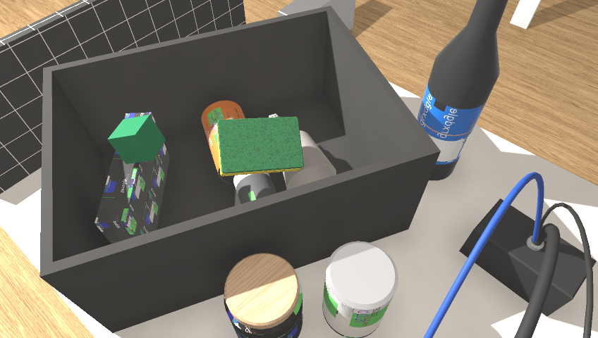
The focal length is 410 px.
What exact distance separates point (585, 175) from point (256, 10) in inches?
72.24

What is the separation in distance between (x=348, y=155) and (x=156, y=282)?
13.51 inches

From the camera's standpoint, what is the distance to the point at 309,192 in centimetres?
40.7

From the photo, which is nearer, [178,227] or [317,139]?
[178,227]

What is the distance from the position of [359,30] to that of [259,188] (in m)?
1.90

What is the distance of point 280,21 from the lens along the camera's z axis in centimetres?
58.5

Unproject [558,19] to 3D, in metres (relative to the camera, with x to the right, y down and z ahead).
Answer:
(1.444, -0.835, 2.287)

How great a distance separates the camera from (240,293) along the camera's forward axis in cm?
40.5

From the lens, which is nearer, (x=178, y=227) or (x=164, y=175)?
(x=178, y=227)

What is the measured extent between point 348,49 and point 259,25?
0.13 meters

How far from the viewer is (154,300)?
465mm

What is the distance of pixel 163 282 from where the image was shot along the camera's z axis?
44.0cm

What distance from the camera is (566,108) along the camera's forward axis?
186.5 cm

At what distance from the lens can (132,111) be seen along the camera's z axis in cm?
61.3

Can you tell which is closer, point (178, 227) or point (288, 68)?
point (178, 227)

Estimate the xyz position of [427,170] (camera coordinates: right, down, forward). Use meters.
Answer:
(0.144, 0.002, 0.459)

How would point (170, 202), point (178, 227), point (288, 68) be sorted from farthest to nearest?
point (288, 68) → point (170, 202) → point (178, 227)

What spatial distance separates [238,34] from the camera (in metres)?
0.58

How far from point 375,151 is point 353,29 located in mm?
1841

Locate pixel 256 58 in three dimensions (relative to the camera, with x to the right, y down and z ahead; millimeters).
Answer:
(-64, -167, 620)

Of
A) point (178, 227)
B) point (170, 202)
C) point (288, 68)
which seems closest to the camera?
point (178, 227)

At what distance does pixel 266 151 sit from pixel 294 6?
5.149ft

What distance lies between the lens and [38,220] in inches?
23.06
